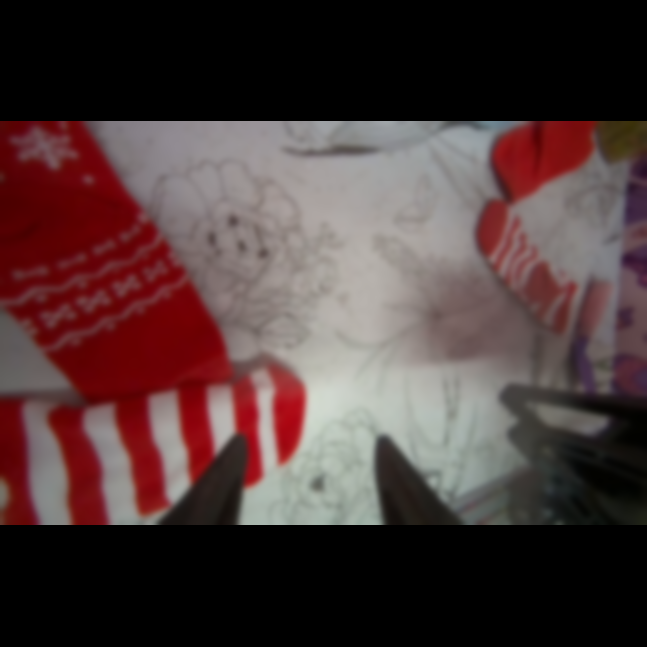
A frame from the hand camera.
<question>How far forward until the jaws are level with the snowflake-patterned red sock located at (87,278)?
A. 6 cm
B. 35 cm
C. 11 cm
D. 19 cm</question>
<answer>A</answer>
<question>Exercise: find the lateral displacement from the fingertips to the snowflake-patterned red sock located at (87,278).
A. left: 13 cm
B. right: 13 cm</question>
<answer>A</answer>
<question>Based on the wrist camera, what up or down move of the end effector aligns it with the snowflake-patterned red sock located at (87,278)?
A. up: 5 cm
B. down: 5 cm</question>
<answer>A</answer>
